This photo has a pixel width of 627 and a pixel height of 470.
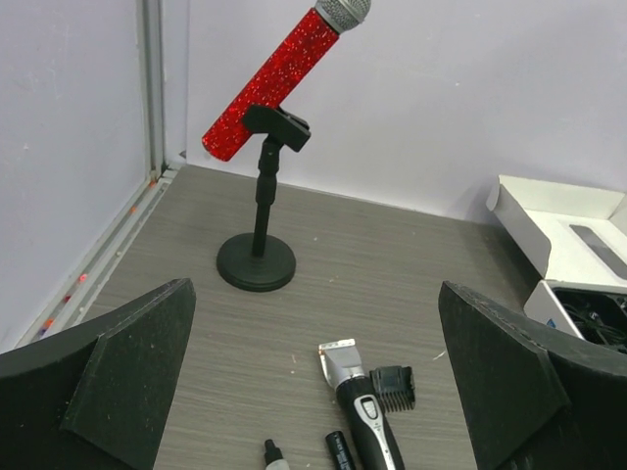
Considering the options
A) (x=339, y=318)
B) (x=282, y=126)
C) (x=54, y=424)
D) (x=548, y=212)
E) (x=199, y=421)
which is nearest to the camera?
(x=54, y=424)

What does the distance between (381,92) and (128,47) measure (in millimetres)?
388

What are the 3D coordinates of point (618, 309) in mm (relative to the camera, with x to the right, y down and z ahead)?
(429, 106, 579)

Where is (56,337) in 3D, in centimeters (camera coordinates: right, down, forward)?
(-5.6, 2.3, 9.4)

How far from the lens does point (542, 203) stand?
0.763 meters

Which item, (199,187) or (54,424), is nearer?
(54,424)

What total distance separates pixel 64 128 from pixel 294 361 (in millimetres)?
380

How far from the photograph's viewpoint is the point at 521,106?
27.10 inches

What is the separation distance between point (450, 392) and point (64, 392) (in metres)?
0.485

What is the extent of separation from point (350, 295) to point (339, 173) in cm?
27.9

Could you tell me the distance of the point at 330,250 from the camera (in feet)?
2.142

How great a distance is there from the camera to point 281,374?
468mm

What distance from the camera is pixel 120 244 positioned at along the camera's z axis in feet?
1.915

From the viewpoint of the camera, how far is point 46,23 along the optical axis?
42.9 cm

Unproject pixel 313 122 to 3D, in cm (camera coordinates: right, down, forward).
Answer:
(0.2, -19.4, 73.4)

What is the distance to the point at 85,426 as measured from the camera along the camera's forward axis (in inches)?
3.23

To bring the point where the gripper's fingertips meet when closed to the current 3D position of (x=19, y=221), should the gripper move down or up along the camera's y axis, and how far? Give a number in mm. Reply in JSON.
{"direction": "up", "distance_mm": 32}

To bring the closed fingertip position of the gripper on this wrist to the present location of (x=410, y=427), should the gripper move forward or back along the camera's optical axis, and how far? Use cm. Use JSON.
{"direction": "forward", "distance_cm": 29.5}

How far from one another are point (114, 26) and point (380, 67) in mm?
386

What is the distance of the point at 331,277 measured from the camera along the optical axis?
1.985 feet

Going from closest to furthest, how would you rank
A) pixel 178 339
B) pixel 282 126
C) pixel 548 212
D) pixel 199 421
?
pixel 178 339 < pixel 199 421 < pixel 282 126 < pixel 548 212

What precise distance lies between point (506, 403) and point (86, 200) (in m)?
0.604

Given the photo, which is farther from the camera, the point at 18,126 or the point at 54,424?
the point at 18,126

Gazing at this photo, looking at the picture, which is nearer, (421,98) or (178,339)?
(178,339)

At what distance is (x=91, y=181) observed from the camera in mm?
581

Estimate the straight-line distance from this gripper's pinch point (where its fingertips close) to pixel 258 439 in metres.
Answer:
0.319

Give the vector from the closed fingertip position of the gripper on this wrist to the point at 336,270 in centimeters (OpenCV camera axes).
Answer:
(3.4, 3.4, 46.7)
